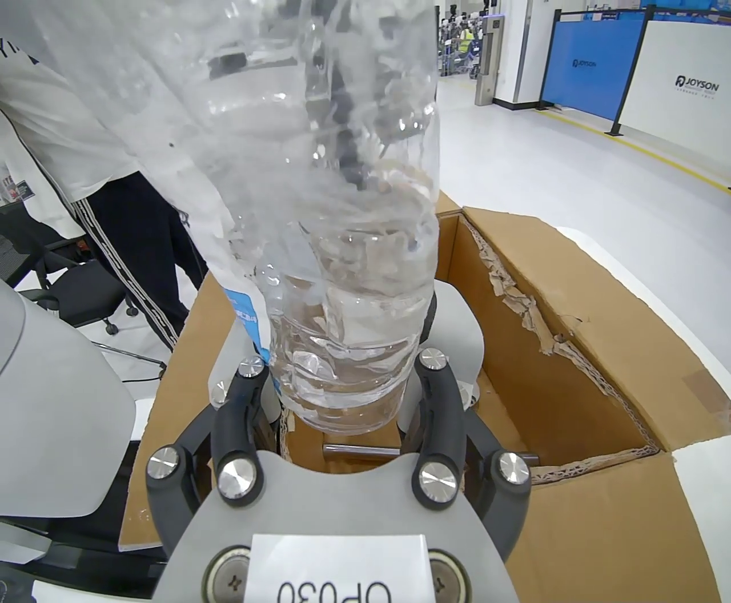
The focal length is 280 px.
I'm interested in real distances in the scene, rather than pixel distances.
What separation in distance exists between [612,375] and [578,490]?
8.4 cm

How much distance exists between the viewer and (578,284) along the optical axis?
0.800 ft

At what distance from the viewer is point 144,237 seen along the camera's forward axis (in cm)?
73.4

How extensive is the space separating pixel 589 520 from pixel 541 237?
276 millimetres

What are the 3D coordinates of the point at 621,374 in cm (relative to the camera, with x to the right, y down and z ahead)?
(19.4, 5.2, 17.4)

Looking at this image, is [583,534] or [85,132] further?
[85,132]

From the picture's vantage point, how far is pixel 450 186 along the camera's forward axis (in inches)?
81.17

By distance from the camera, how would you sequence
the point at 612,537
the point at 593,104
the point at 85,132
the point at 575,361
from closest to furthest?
the point at 612,537 → the point at 575,361 → the point at 85,132 → the point at 593,104

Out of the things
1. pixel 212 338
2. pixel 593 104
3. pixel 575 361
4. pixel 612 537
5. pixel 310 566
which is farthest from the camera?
pixel 593 104

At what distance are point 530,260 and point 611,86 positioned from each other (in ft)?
12.197

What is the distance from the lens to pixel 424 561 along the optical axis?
51 mm

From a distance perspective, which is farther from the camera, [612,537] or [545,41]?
[545,41]

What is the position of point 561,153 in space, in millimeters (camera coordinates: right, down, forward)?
(1929, -1286, 2220)

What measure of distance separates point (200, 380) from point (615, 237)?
207.9cm

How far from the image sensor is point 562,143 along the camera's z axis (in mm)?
2367

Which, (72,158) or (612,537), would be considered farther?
(72,158)

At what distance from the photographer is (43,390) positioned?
0.243 metres

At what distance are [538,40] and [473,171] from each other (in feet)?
7.523

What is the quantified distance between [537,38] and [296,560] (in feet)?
15.073

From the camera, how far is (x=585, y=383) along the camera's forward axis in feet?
0.609

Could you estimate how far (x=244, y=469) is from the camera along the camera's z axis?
0.061 metres

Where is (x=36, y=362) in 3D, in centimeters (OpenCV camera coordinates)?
(-27.8, 5.7, 24.1)

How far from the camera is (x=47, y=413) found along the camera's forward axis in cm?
24.4
